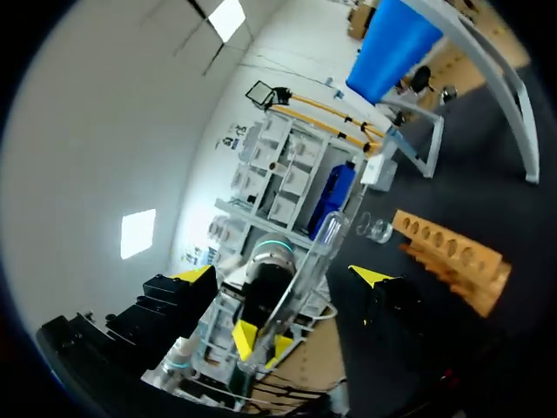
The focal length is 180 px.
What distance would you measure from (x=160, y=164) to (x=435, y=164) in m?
2.445

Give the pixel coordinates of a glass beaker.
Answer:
(376, 228)

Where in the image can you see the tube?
(319, 248)

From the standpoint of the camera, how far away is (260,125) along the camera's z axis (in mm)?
2331

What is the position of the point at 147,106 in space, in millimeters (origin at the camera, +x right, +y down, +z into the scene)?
(-1318, -956, 1244)

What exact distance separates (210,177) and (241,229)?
3.194 feet

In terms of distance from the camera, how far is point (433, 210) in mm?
282

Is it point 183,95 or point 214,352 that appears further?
point 214,352

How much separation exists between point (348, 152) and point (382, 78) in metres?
2.239

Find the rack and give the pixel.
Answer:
(452, 256)

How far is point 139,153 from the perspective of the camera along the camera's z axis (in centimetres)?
145.0

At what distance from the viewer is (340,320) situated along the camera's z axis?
450mm

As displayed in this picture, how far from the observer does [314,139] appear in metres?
2.048

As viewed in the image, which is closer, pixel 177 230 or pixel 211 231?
pixel 211 231

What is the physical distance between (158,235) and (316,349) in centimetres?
273.1

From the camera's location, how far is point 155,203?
2.042m

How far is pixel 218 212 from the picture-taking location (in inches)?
101.35

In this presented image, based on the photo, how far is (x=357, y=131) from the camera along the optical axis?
2148mm

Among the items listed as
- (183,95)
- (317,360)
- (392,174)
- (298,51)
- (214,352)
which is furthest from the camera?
(214,352)

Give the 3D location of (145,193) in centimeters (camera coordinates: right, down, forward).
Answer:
(-166.0, -12.9, 178.6)
